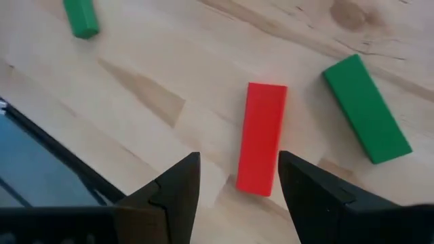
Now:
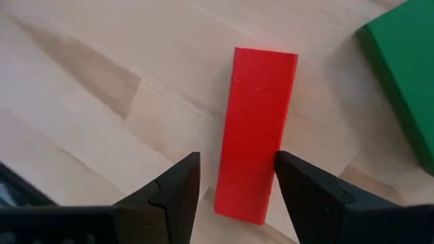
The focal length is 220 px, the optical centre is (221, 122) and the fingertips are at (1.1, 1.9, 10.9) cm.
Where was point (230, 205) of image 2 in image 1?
[245, 183]
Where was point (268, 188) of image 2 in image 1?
[272, 171]
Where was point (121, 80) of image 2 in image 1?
[172, 101]
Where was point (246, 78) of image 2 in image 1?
[254, 101]
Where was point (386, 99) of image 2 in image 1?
[342, 115]
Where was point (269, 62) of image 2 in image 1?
[268, 91]
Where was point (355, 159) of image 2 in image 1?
[326, 153]
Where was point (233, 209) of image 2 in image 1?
[248, 185]
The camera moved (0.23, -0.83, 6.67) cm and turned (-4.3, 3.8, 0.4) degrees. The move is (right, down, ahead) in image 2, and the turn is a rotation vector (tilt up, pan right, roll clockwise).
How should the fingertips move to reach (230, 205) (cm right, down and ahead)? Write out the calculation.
Match in image 1: (245, 183)
Lens distortion: small
Without the rotation = (245, 183) rotated by (4.3, -3.8, -0.4) degrees = (230, 165)
Disparity in y = 165 - 205 = -40 px
Pixels from centre = 165 - 122 = 43 px
Depth = (focal length * move down - pixels from centre * move ahead) / disparity = (220 * (-0.83) - 43 * 6.67) / (-40) = (-182.6 - 286.81) / (-40) = -469.41 / (-40) = 11.7 cm
Right of the camera = (x - centre x) * depth / focal length = (230 - 221) * 11.7 / 220 = 0.5 cm
Down from the camera = (y - centre y) * depth / focal length = (205 - 122) * 11.7 / 220 = 4.4 cm
Offset = (right, down, depth) - fingertips = (0.5, 4.4, 11.7) - (1.1, 1.9, 10.9) = (-0.6, 2.5, 0.8) cm
Would closing now pinch that exact spot? no
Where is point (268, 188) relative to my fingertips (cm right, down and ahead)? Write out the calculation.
Match in image 1: (272, 171)
Lens distortion: small
Without the rotation = (272, 171) rotated by (4.3, -3.8, -0.4) degrees = (257, 153)
Disparity in y = 153 - 188 = -35 px
Pixels from centre = 153 - 122 = 31 px
Depth = (focal length * move down - pixels from centre * move ahead) / disparity = (220 * (-0.83) - 31 * 6.67) / (-35) = (-182.6 - 206.77) / (-35) = -389.37 / (-35) = 11.1 cm
Right of the camera = (x - centre x) * depth / focal length = (268 - 221) * 11.1 / 220 = 2.4 cm
Down from the camera = (y - centre y) * depth / focal length = (188 - 122) * 11.1 / 220 = 3.3 cm
Offset = (right, down, depth) - fingertips = (2.4, 3.3, 11.1) - (1.1, 1.9, 10.9) = (1.3, 1.4, 0.2) cm
Would closing now pinch that exact spot? maybe
